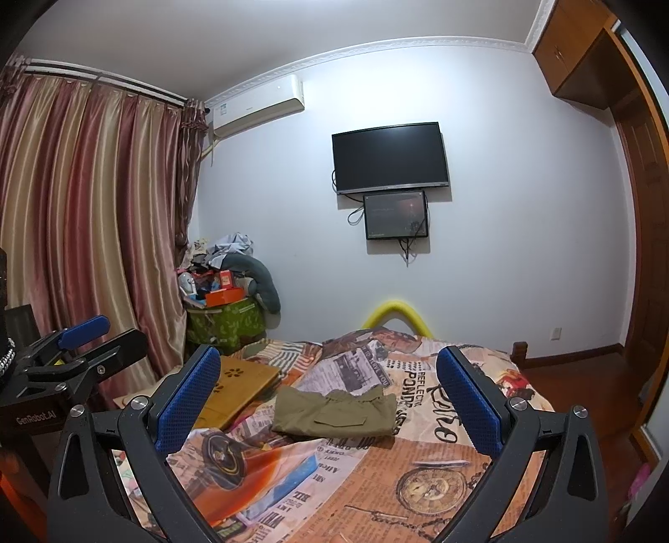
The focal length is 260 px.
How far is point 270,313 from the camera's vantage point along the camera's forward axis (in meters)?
1.898

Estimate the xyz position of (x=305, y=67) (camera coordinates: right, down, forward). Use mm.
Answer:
(-173, -1718, 1587)

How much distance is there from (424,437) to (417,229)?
1.248 metres

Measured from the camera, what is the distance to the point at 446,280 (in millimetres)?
1526

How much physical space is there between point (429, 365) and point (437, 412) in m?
0.250

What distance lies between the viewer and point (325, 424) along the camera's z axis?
51.2cm

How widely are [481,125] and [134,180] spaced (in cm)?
244.6

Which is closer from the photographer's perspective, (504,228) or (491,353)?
(491,353)

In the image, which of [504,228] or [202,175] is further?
[202,175]

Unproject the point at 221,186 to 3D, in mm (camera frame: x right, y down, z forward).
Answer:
(-915, -798, 2007)

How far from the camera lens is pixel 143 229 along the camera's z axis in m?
1.479

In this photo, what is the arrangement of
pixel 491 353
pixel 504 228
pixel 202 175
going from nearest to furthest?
pixel 491 353 → pixel 504 228 → pixel 202 175

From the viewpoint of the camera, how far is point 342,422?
509 millimetres

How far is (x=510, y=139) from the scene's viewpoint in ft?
3.974

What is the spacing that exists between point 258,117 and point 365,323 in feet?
5.942

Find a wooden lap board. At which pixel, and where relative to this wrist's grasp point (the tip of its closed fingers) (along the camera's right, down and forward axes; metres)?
[234,389], offset (-0.331, 0.361, 0.692)

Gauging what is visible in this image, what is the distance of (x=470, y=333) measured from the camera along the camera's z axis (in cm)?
151.3

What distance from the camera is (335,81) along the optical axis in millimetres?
1539
